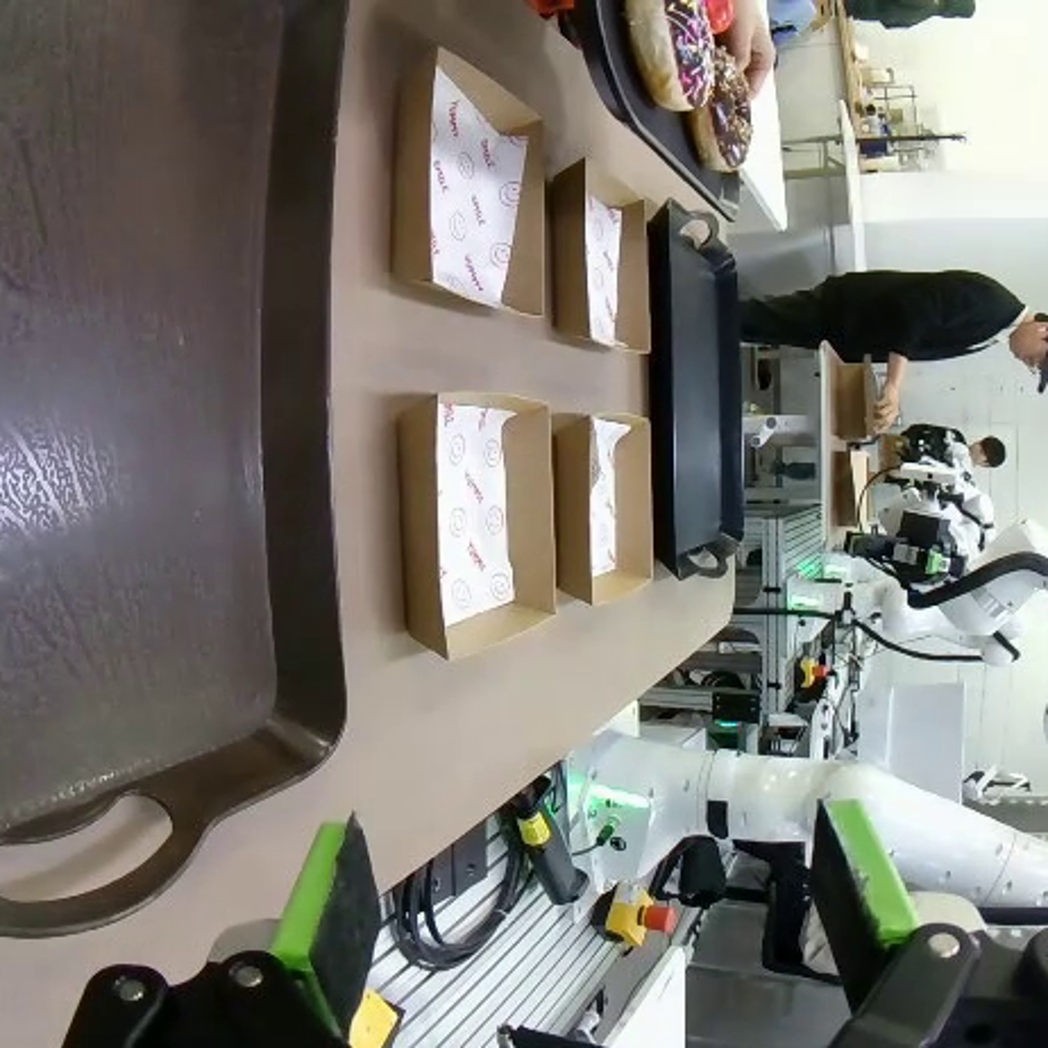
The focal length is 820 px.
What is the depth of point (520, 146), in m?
0.51
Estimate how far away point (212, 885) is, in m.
0.30
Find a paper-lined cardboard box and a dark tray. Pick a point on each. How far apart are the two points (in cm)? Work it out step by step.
Paper-lined cardboard box: at (454, 175), depth ≈ 46.2 cm
Dark tray: at (697, 398), depth ≈ 92.1 cm
Difference in the image plane ≈ 19.5 cm
Depth difference = 92.1 - 46.2 = 45.9 cm
Distance = √(difference in the image plane² + depth difference²) = √(19.5² + 45.9²) = 49.9 cm
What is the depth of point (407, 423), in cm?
43.2
